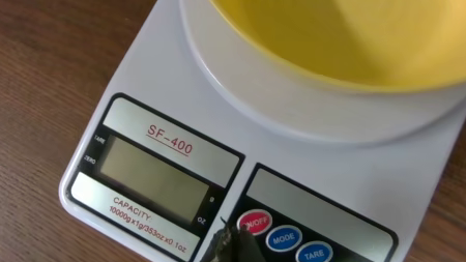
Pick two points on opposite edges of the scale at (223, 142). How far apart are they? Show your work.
Real size ≈ 15.2 cm
Edges: (108, 87), (421, 218)
Size in pixels = √((421 − 108)² + (218 − 87)²) = 339 px
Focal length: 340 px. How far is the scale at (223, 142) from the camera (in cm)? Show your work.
Depth = focal length × real size / size in pixels = 340 × 15.2 / 339 = 15.2 cm
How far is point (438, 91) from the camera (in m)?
0.14
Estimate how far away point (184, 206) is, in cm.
15.1
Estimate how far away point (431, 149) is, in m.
0.14
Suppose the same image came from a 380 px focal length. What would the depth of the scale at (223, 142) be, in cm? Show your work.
Depth = focal length × real size / size in pixels = 380 × 15.2 / 339 = 17.0 cm
